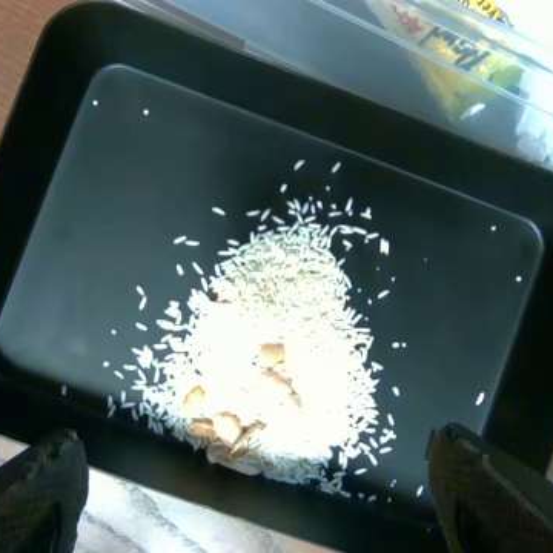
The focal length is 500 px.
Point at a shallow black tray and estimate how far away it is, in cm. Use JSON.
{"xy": [162, 128], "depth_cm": 24.7}
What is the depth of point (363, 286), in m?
0.251
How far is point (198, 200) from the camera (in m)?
0.247
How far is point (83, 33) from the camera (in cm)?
22.0
